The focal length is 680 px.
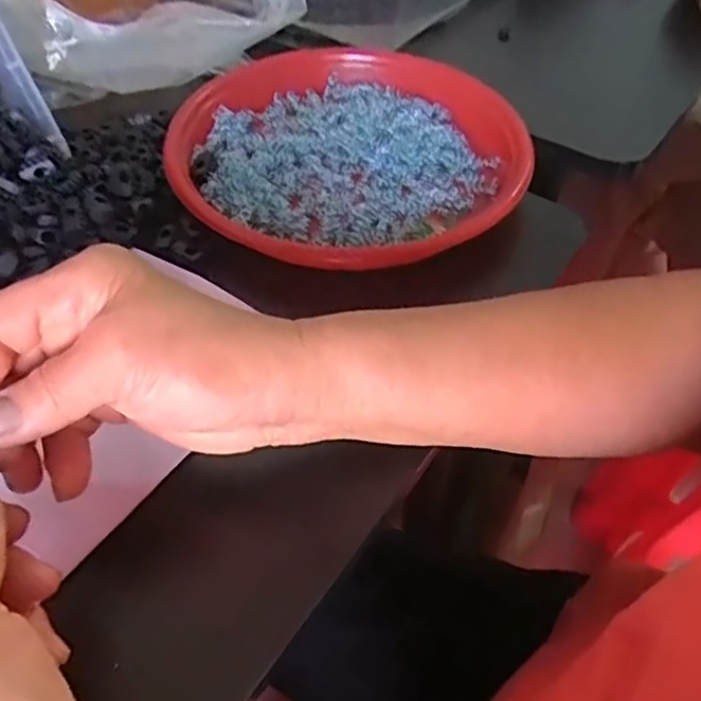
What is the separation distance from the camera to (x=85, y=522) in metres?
0.302

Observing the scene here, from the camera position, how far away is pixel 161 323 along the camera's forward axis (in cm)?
23.4

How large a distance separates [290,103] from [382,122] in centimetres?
8.1

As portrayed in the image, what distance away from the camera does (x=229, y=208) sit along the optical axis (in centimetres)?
42.2

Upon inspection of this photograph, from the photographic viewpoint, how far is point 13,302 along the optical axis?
24.1cm

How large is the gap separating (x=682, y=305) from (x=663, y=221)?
1.976 ft

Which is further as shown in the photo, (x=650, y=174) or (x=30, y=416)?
(x=650, y=174)

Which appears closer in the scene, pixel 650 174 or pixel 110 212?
pixel 110 212

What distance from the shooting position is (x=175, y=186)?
42.1cm

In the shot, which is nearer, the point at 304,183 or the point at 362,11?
the point at 304,183

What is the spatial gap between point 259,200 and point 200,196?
0.037 m

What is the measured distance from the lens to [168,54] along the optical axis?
1.672ft

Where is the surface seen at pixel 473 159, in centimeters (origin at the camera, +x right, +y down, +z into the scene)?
(8.7, -13.4, 47.3)

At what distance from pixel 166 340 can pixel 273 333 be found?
41mm

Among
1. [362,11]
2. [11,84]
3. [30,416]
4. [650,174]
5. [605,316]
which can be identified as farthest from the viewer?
[650,174]

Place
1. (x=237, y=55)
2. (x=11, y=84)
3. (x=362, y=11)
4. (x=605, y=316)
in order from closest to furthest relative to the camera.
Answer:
(x=605, y=316), (x=11, y=84), (x=237, y=55), (x=362, y=11)

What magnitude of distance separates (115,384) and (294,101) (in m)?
0.352

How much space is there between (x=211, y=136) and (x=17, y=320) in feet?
0.888

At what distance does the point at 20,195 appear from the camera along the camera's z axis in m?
0.391

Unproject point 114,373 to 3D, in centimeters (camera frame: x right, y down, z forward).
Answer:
(-8.1, 0.8, 23.3)

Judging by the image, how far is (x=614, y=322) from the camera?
0.308 meters

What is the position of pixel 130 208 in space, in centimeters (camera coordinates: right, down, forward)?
(-13.4, -8.7, 41.2)

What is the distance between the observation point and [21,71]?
0.391 metres
